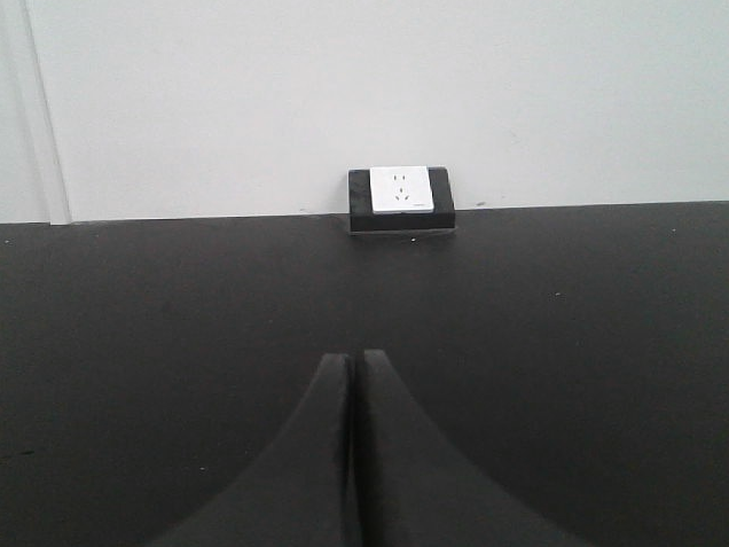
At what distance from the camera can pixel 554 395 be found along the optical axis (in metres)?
0.44

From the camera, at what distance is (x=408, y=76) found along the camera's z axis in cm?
78.9

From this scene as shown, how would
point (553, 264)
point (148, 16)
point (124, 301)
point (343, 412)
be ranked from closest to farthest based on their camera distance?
1. point (343, 412)
2. point (124, 301)
3. point (553, 264)
4. point (148, 16)

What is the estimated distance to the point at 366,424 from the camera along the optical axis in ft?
0.31

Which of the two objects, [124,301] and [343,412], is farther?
[124,301]

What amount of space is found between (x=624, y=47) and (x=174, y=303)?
683 millimetres

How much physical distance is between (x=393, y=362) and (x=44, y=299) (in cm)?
39.1

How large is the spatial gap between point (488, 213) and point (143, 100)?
523 mm

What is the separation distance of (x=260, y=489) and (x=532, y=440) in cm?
35.3

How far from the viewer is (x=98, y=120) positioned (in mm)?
794

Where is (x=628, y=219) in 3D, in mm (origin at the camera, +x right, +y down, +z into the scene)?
(371, -76, 807)

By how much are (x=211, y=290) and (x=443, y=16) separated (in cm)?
47.8

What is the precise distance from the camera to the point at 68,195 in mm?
836

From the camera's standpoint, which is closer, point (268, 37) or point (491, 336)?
point (491, 336)

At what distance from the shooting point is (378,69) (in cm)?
78.3

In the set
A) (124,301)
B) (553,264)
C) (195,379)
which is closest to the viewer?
(195,379)

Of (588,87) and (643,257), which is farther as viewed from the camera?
(588,87)

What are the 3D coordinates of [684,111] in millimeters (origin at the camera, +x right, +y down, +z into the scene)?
(463, -235, 828)

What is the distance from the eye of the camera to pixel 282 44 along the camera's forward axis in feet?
2.50

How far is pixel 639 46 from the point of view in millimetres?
786

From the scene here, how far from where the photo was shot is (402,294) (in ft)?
1.97

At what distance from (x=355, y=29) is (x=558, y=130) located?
0.33m

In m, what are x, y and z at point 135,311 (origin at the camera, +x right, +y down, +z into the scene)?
(-0.233, 0.038, 0.577)
